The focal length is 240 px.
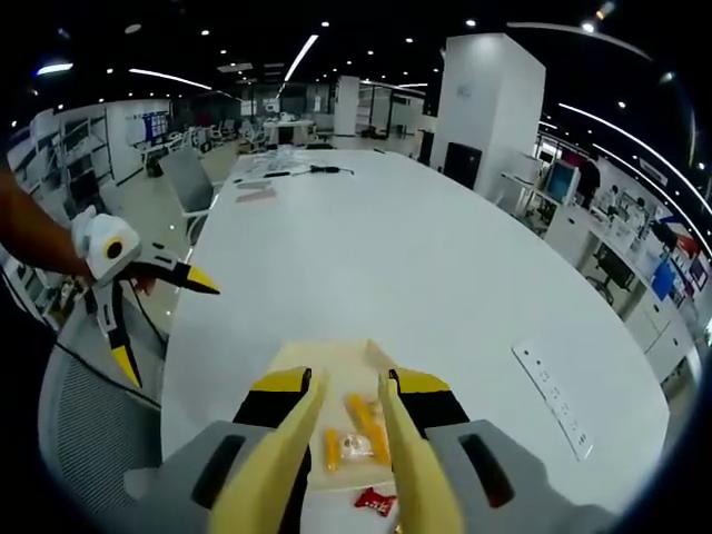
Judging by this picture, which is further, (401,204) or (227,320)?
(401,204)

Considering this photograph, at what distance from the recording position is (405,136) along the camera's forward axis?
585.4 centimetres

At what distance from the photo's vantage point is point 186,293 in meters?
0.383

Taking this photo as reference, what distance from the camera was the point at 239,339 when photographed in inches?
12.78

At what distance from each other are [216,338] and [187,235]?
1103 mm

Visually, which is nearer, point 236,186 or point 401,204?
point 401,204

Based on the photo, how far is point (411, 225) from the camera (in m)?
0.675

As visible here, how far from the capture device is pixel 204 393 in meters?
0.243

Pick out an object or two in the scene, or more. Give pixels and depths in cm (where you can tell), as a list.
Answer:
- power strip (551, 395)
- orange snacks (372, 432): 22.2 cm
- tray (334, 354): 31.0 cm
- red wrapper (376, 501)

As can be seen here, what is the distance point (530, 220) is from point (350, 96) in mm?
5571

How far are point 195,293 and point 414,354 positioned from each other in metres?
0.415

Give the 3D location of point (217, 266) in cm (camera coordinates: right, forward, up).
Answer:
(-29.6, 45.5, 0.3)

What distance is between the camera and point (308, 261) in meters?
0.496

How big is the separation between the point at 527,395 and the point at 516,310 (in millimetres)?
207

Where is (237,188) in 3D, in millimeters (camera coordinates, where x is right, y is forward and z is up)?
(-468, 835, 322)

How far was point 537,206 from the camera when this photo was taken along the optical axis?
2530mm

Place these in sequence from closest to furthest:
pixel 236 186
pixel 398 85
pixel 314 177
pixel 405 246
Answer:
pixel 405 246, pixel 236 186, pixel 314 177, pixel 398 85

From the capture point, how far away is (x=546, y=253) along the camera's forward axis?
65.1cm
